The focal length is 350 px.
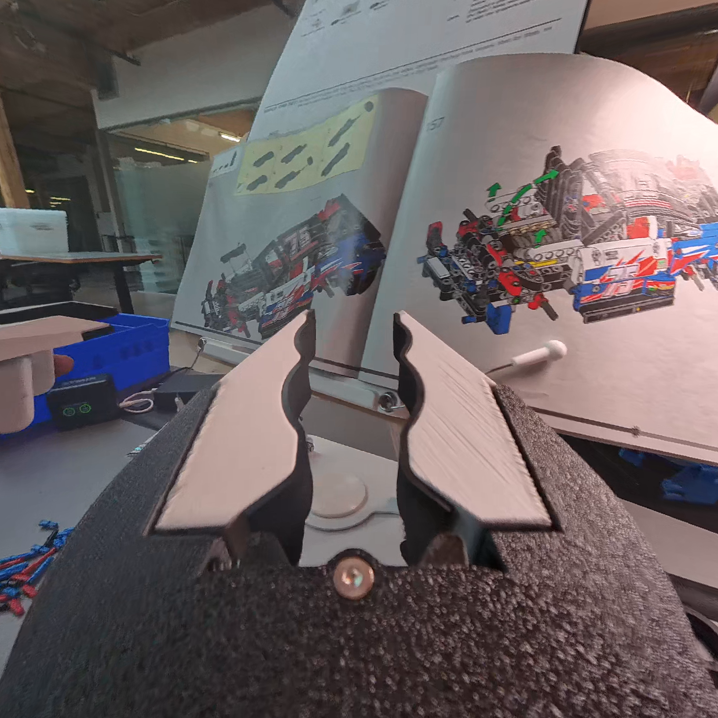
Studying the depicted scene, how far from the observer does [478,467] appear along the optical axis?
0.074 metres

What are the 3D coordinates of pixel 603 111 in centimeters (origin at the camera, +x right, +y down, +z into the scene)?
(12.6, -12.8, 18.0)

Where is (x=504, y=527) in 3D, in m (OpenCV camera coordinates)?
(0.026, 0.030, 0.064)

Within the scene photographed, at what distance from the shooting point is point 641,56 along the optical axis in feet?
9.868

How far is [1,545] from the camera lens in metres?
0.312

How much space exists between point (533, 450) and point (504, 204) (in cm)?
15.2

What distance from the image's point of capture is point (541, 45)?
0.670ft

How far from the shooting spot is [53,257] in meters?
3.002

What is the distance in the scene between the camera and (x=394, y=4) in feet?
0.940

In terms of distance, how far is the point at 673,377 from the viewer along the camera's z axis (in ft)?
0.590

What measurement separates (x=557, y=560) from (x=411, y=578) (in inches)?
1.01

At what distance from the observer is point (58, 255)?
3.242 meters

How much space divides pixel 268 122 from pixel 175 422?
353mm

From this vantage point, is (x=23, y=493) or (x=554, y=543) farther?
(x=23, y=493)

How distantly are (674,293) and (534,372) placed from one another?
0.084m

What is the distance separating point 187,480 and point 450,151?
20.8 cm

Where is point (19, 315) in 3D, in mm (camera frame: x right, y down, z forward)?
(-217, -28, 224)

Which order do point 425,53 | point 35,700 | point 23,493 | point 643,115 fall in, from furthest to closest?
1. point 23,493
2. point 425,53
3. point 643,115
4. point 35,700

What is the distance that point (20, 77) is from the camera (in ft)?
14.695

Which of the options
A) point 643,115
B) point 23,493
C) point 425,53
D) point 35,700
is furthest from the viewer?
point 23,493

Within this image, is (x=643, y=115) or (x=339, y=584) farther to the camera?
(x=643, y=115)

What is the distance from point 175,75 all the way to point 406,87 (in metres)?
5.686
